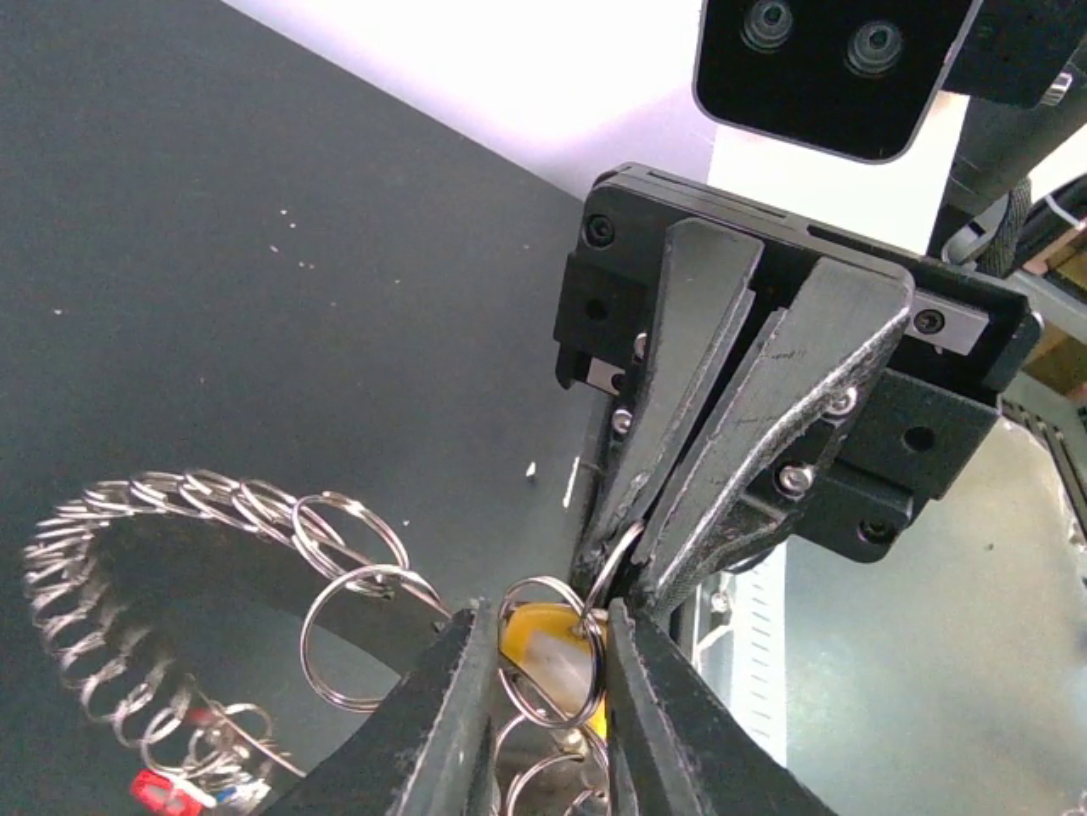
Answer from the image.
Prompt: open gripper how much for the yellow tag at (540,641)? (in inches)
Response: 0.6 inches

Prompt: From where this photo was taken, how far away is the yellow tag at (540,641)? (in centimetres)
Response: 10.5 centimetres

